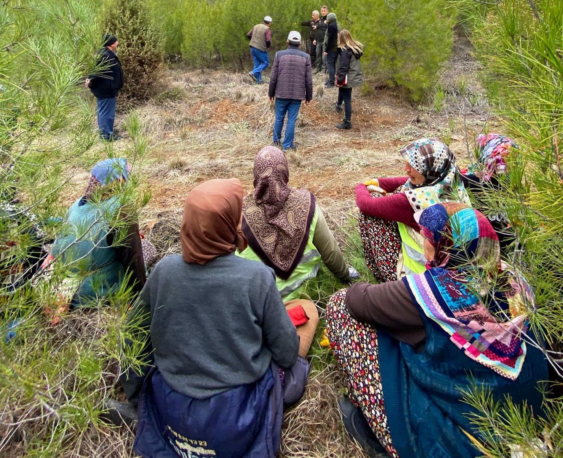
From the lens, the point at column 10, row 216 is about 1.55 m away.
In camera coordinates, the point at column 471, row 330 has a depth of 1.63 m.
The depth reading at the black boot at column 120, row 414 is 1.93 m.
